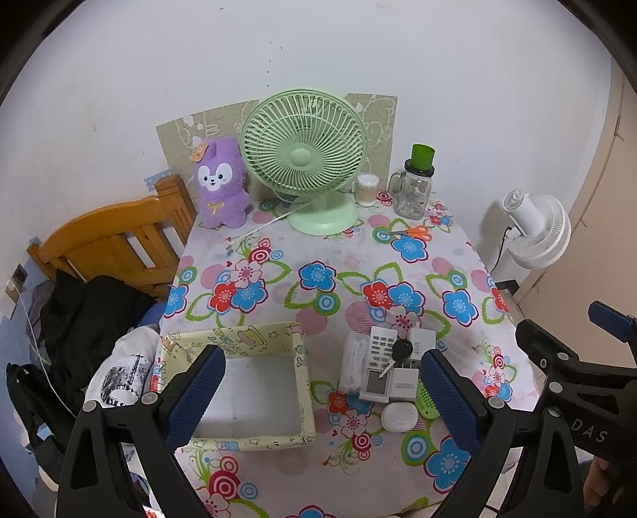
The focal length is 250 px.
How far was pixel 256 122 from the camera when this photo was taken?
0.326 meters

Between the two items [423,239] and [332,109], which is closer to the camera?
[332,109]

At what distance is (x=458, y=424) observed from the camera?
0.223 ft

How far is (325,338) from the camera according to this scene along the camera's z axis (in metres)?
0.397

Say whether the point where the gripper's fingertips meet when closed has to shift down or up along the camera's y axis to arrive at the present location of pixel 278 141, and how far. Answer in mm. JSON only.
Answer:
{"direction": "up", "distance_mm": 252}

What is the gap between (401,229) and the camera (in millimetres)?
563

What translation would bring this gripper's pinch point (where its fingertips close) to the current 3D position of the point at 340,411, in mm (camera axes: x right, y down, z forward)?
(30, 161, 191)

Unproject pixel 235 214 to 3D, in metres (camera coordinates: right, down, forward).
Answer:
(-0.208, -0.157, 0.559)

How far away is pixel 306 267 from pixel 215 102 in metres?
0.448

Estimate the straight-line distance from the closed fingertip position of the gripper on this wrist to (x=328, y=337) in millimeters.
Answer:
277

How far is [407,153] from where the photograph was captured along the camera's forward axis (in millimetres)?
584

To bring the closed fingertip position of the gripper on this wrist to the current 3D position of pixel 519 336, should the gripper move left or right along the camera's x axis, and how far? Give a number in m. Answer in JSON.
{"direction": "right", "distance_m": 0.124}

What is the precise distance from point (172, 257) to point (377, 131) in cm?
74.1

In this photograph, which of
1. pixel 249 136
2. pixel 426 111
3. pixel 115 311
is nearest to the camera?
pixel 249 136

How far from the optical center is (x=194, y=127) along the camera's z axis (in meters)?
0.455

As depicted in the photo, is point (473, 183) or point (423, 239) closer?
point (423, 239)

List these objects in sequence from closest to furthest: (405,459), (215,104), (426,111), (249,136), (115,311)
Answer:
(405,459)
(249,136)
(215,104)
(426,111)
(115,311)

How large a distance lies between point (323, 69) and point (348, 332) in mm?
556

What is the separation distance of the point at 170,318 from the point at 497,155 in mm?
1029

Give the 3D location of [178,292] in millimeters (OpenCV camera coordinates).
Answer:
(-308, 31, 465)

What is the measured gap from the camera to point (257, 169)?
0.409 m

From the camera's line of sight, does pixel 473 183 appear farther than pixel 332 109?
Yes

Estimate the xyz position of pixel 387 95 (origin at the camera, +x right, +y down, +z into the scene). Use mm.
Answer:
(160, -440, 455)

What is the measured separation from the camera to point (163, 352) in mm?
281

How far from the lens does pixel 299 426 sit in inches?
11.90

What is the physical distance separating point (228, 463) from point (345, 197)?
24.85 inches

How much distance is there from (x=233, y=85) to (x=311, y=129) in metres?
0.285
